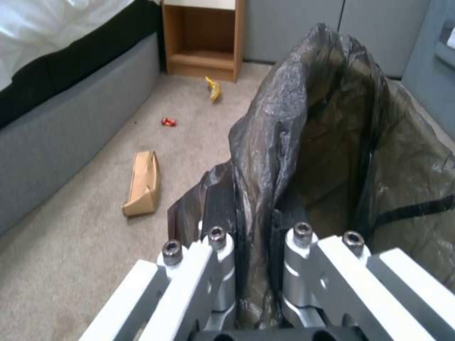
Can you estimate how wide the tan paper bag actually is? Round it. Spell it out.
Eight centimetres.

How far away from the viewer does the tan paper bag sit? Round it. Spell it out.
Sixty-six centimetres.

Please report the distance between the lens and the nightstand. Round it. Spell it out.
One hundred forty-five centimetres.

